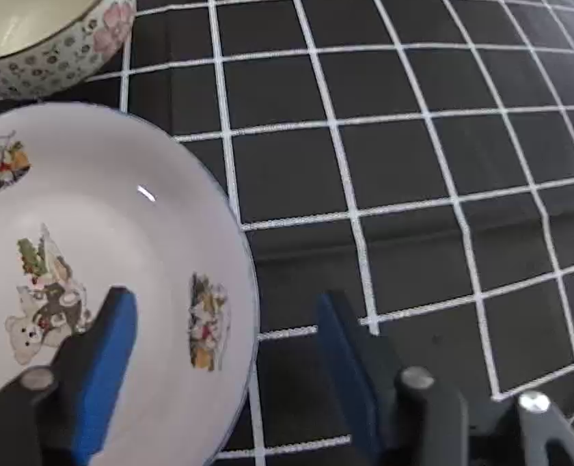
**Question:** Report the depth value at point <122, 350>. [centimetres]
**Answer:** 9.9

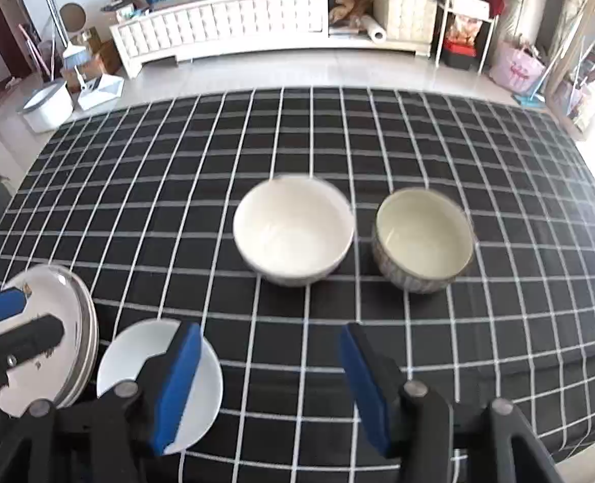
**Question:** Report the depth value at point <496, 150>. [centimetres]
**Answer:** 41.7

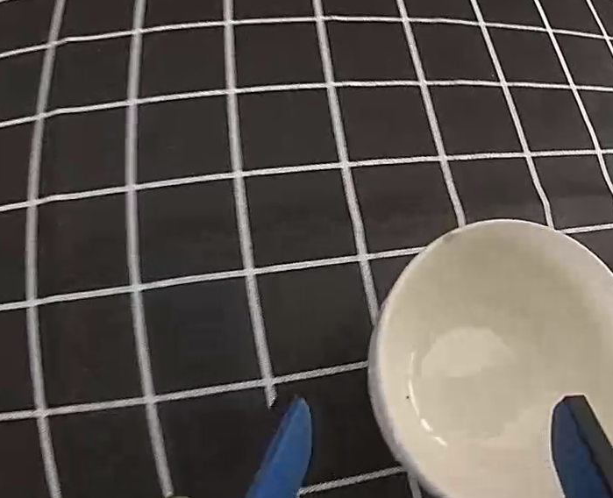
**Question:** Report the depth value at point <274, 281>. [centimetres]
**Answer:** 23.4

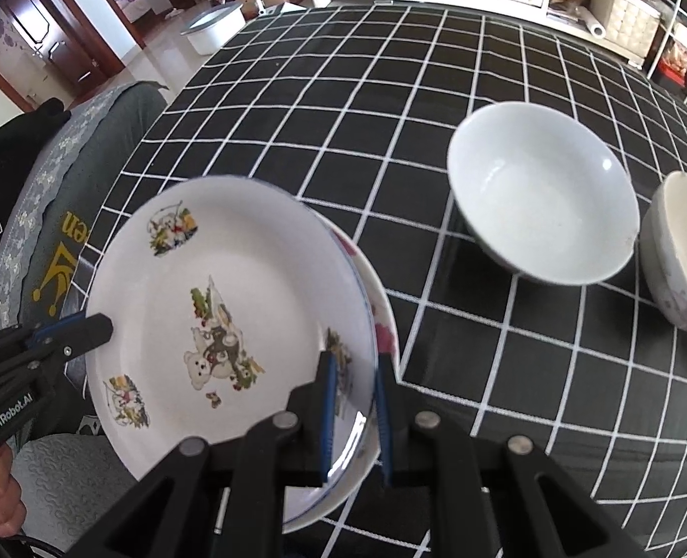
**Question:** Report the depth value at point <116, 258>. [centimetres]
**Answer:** 14.3

